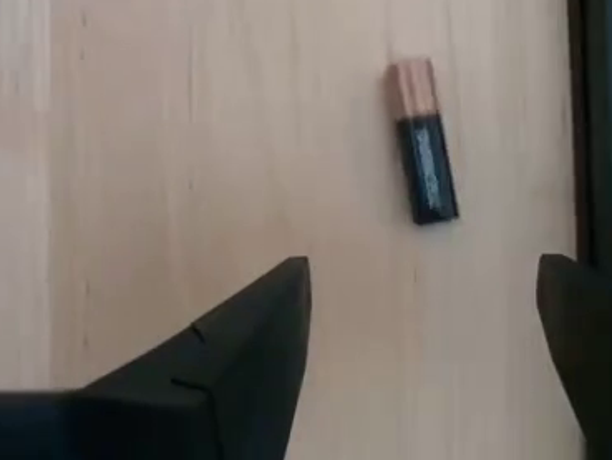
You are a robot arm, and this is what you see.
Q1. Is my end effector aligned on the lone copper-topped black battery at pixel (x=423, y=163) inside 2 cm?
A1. Yep.

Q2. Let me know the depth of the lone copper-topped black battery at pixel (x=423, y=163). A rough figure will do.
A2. 15 cm.

